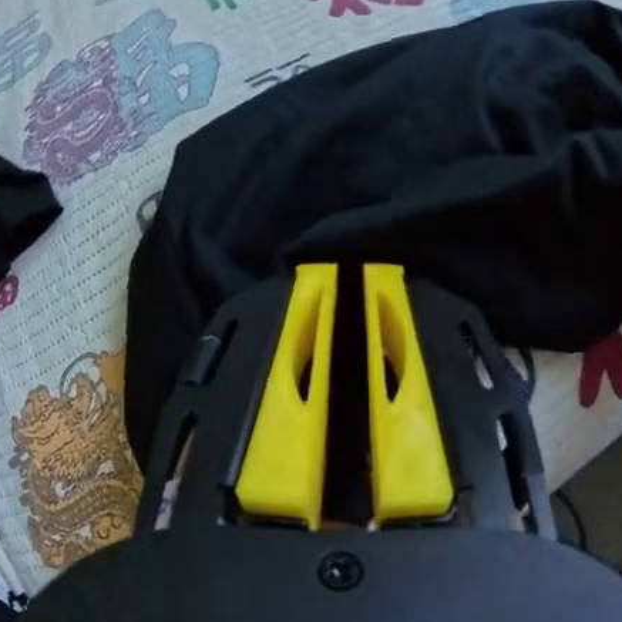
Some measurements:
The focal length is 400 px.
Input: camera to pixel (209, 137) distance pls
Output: Around 242 mm.
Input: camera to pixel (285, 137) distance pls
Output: Around 240 mm.
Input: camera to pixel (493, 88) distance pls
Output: Around 231 mm.
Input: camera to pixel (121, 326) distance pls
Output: Around 255 mm.
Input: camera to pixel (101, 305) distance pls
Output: Around 258 mm.
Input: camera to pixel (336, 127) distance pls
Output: Around 235 mm.
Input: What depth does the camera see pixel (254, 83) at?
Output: I'd estimate 281 mm.
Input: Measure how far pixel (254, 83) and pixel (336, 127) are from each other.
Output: ~100 mm
